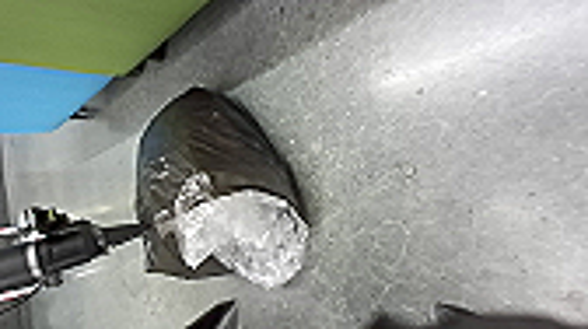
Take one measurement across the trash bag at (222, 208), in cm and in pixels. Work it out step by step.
Actual size ≈ 33.5 cm
Opposite edges: (222, 96), (222, 271)
Size in pixels = 271 − 96 = 175 px
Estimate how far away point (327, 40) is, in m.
0.518
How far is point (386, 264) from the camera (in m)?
0.479
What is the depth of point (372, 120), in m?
0.480
